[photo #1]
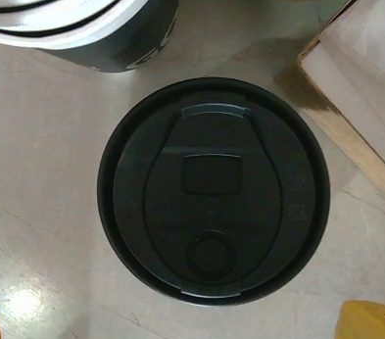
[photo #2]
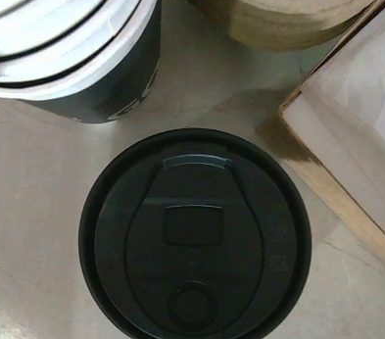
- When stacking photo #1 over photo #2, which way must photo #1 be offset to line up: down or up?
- Down
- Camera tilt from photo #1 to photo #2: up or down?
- Up
